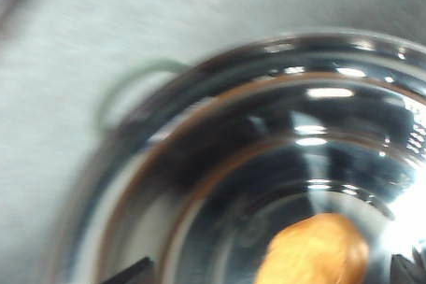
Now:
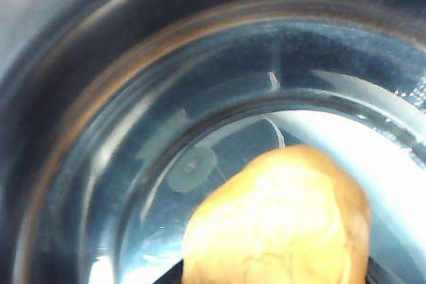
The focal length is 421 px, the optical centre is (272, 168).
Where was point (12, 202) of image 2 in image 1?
[168, 235]
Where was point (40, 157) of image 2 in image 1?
[183, 212]
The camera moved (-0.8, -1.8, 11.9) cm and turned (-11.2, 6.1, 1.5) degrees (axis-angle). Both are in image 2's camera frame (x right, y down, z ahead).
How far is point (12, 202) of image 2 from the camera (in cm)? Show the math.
In image 1: (168, 235)
Lens distortion: small
Corrected for the turn = (168, 235) rotated by (11.2, -6.1, -1.5) degrees = (121, 156)
Disparity in x = 121 − 12 = 109 px
Pixels from centre = 121 − 272 = -151 px
Depth = (focal length × move right − pixels from centre × move ahead) / disparity = (421 × (-0.8) − (-151) × 11.9) / 109 = (-336.8 − (-1796.9)) / 109 = 1460.1 / 109 = 13.4 cm
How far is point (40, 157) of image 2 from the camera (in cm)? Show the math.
In image 1: (183, 212)
Lens distortion: small
Corrected for the turn = (183, 212) rotated by (11.2, -6.1, -1.5) degrees = (135, 132)
Disparity in x = 135 − 40 = 95 px
Pixels from centre = 135 − 272 = -137 px
Depth = (focal length × move right − pixels from centre × move ahead) / disparity = (421 × (-0.8) − (-137) × 11.9) / 95 = (-336.8 − (-1630.3)) / 95 = 1293.5 / 95 = 13.6 cm
